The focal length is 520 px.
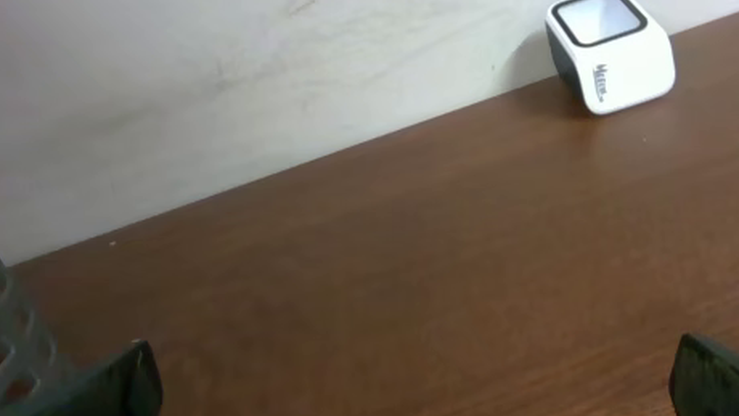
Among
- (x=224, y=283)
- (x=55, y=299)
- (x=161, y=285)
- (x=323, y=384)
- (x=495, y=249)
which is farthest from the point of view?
(x=55, y=299)

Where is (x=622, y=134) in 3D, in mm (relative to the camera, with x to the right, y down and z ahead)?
(231, -67, 453)

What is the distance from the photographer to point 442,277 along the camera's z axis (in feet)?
1.262

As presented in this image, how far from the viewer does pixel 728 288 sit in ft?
0.932

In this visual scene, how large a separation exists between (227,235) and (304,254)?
4.93 inches

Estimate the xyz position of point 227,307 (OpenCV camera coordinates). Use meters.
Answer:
(-0.118, 0.083, 0.456)

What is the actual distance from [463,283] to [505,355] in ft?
0.242

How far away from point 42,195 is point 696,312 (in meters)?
0.711

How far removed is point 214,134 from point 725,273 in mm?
543

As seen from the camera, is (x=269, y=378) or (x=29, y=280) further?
(x=29, y=280)

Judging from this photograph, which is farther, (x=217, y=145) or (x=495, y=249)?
(x=217, y=145)

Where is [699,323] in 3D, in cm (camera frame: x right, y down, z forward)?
(18.2, 6.4, 27.3)

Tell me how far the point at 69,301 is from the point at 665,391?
21.75 inches

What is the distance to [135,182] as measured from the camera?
672mm

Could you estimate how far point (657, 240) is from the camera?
0.335 meters

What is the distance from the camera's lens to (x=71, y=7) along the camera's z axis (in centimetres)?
56.7

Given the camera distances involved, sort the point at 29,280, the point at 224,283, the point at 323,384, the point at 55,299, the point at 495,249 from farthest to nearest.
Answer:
the point at 29,280, the point at 55,299, the point at 224,283, the point at 495,249, the point at 323,384

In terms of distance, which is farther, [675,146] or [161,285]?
[161,285]

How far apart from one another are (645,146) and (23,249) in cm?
75.0

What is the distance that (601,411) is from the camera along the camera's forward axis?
0.840 ft

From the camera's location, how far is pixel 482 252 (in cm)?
39.0

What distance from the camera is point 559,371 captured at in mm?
283

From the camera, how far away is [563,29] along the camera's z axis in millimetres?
506
